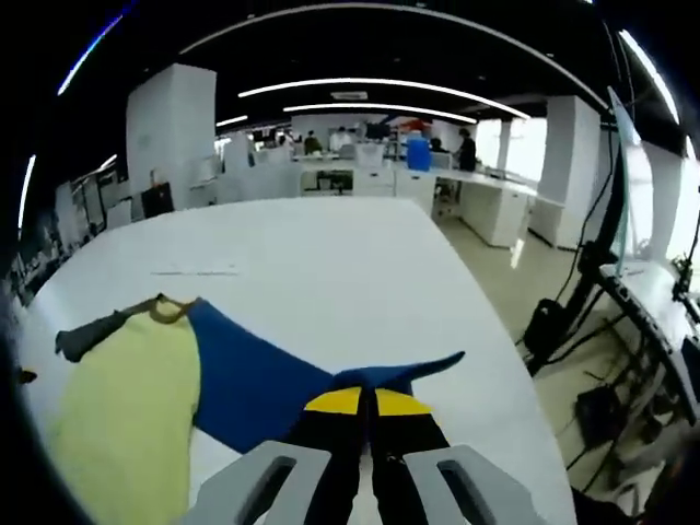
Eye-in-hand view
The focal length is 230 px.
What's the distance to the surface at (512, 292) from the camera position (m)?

1.772m

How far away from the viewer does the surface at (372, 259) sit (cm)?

46.4cm

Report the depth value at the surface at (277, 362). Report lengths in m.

0.245m

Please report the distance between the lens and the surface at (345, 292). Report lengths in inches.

14.6in

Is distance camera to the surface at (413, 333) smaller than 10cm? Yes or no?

no

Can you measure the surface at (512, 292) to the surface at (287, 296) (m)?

2.040m

